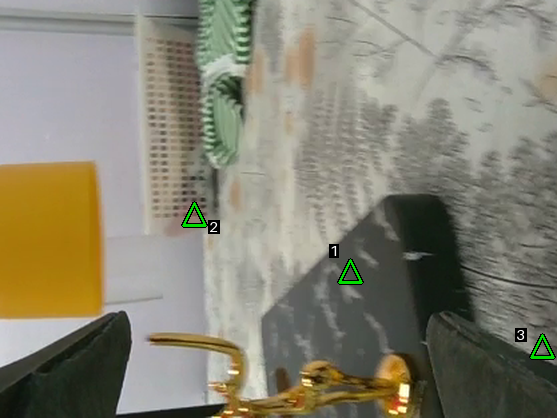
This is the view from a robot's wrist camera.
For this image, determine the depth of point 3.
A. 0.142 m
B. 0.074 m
A
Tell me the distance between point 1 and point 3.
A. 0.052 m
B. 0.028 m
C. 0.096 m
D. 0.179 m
C
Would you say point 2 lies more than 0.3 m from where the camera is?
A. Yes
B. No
A
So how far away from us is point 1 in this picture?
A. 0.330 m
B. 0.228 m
B
